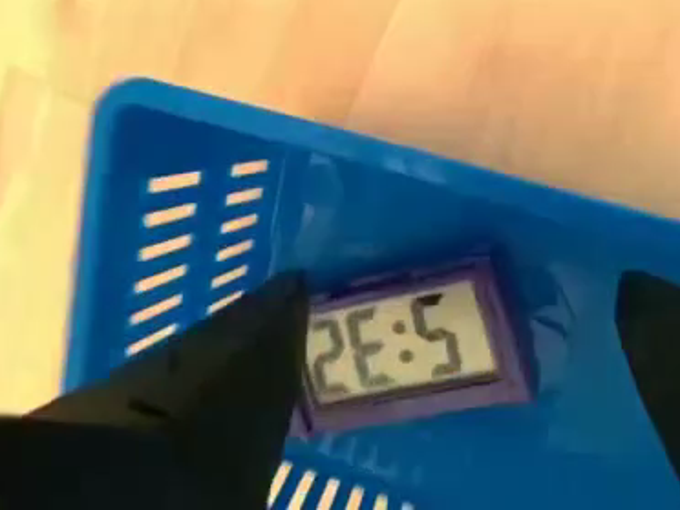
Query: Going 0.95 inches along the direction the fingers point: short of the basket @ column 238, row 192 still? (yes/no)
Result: yes
